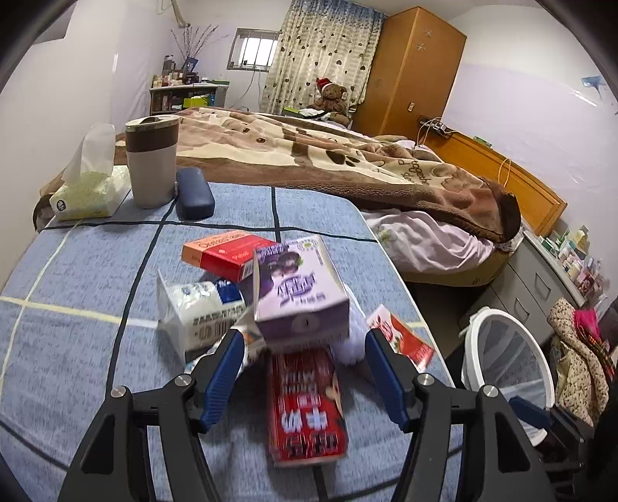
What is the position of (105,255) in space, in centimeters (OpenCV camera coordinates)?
(-24.7, -1.9, 21.4)

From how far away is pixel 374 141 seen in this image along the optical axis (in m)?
1.21

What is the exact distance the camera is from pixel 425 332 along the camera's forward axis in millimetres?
246

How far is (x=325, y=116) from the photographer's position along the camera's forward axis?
2.01 metres

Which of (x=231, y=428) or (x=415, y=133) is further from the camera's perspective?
(x=415, y=133)

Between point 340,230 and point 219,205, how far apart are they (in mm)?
192

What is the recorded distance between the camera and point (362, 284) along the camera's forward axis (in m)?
0.28

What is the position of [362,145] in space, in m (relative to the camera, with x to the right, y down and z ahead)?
(0.284, -0.637, 1.058)

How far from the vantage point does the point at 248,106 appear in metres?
2.08

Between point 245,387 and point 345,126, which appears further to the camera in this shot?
point 345,126

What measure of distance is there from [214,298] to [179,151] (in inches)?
26.34

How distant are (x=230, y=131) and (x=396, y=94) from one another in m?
1.53

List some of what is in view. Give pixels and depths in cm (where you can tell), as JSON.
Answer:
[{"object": "brown blanket", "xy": [348, 162], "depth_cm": 83.9}, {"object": "orange-red box", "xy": [228, 255], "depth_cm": 19.1}, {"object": "red can", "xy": [305, 406], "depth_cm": 12.3}, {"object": "tumbler", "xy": [153, 162], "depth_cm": 25.9}, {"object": "blue checked cloth", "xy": [77, 278]}, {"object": "purple carton", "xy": [297, 294], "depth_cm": 12.8}]

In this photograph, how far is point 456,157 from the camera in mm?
1389

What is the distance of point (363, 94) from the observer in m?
1.99

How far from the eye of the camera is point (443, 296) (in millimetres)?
1121

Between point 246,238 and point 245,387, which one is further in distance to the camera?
point 246,238

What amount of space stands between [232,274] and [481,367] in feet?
1.59
